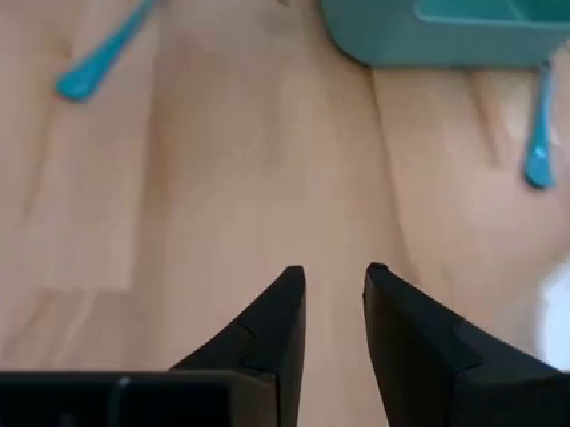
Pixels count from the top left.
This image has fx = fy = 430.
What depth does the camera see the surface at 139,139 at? ~22.9 cm
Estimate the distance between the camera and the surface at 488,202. ~25.6 cm
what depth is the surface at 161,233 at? ~20.8 cm
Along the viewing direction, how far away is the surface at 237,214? ~22.0 cm
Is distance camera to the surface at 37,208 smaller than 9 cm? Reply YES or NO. NO
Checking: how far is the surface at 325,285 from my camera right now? ~21.2 cm
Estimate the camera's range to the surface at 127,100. ~23.8 cm
